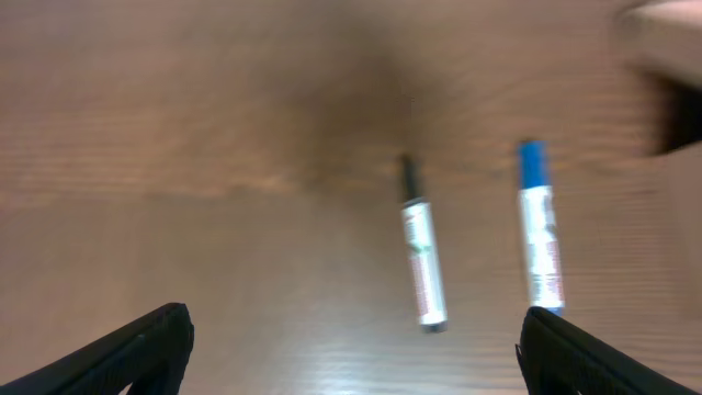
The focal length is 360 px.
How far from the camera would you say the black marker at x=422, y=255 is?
11.1in
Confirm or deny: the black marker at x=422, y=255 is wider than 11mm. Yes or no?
yes
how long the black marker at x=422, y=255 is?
5.8in
